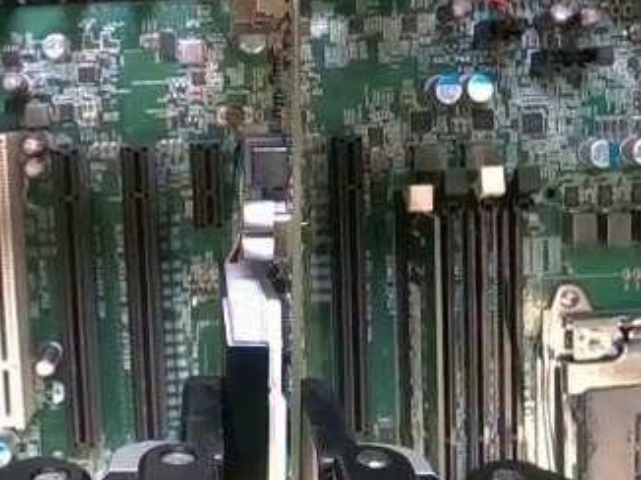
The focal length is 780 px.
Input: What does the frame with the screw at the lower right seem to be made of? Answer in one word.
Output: Metal
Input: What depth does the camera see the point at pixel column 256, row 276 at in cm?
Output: 16.0
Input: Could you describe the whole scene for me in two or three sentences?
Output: A green circuit board covered in chips, capacitors and long slots fills the view. A thin upright edge runs down the middle, with a black and silvery-white part beside it. Dark gripper parts show along the bottom, and a metal frame with a screw sits at the lower right.
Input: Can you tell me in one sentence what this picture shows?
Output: It shows a close view of a green computer motherboard with long dark slots and many small electronic parts, with dark gripper fingers reaching in from the bottom edge.
